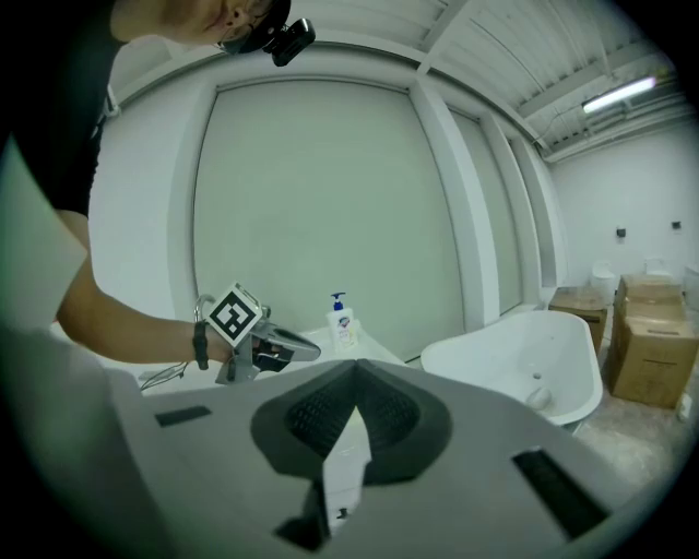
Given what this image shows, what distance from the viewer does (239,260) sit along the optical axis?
0.696 meters

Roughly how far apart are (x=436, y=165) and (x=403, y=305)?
1.084 metres

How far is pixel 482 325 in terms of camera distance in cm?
93.9

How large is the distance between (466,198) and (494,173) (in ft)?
3.477

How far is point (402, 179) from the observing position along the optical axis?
0.949 m

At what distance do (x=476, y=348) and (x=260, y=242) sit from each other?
1.339m

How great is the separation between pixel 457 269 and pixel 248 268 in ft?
4.227

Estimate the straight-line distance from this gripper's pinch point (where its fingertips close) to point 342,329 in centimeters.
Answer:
43.2

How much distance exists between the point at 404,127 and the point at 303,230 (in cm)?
115.0

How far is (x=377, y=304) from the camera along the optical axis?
881 millimetres

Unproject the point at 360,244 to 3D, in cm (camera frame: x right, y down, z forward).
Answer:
(3.8, -17.4, 86.1)

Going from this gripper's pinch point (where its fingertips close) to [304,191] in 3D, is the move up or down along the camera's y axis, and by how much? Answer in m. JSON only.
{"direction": "up", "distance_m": 0.499}

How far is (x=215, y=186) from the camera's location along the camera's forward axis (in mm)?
657

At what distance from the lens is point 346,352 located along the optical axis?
52.7 cm

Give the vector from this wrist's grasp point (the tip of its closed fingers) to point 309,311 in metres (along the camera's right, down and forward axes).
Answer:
(-0.210, 0.119, 0.675)

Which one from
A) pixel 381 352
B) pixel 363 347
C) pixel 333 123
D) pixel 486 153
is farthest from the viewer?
pixel 486 153

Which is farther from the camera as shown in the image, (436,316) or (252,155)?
(436,316)

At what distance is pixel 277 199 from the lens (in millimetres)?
748

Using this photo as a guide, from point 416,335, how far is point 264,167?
1313mm

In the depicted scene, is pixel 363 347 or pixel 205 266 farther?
pixel 205 266

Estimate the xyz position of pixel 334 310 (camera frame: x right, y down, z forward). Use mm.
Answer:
(-64, 113, 537)

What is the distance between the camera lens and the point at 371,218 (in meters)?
0.882

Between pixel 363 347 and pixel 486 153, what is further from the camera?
pixel 486 153

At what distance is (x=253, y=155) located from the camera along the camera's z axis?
0.709m

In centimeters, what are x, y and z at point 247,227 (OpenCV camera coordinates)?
(-52.3, -24.1, 70.7)

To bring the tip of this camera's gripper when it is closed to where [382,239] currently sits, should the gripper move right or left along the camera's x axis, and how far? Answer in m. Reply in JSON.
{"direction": "right", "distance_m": 0.169}

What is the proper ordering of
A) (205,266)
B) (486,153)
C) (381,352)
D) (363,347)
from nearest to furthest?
(381,352)
(363,347)
(205,266)
(486,153)
